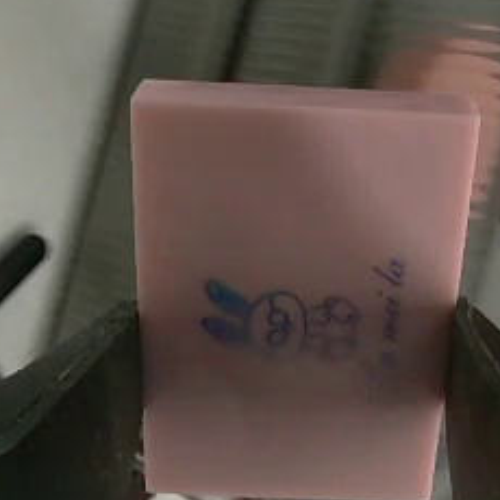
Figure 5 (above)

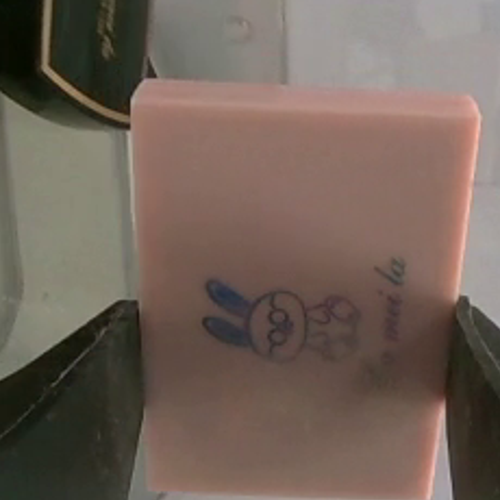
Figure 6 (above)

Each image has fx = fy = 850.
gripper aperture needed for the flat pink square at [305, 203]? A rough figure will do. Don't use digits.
five centimetres
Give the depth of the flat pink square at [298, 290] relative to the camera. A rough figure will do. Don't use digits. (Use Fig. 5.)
fourteen centimetres
